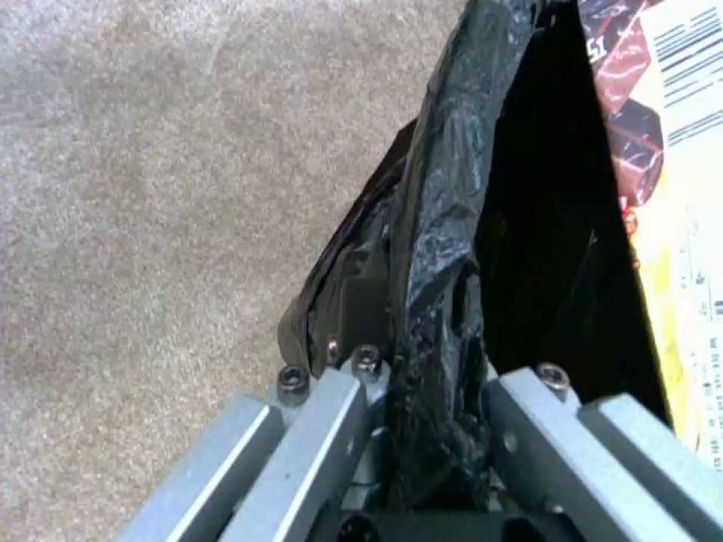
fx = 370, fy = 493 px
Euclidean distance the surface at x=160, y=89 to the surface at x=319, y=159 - 13.8 centimeters
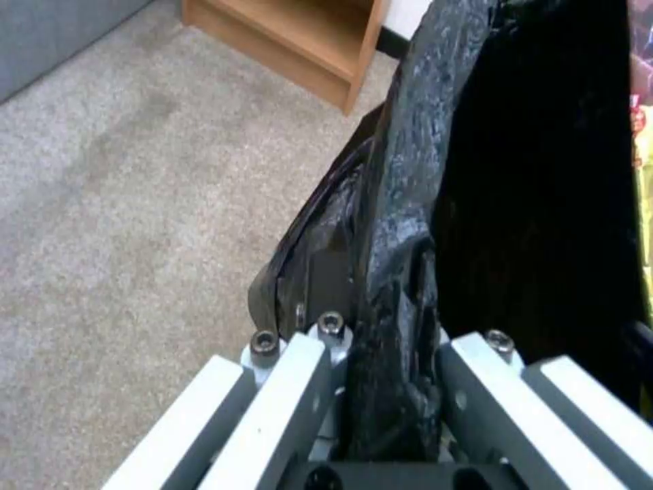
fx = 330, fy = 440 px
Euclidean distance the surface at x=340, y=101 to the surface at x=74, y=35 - 46.5 centimeters
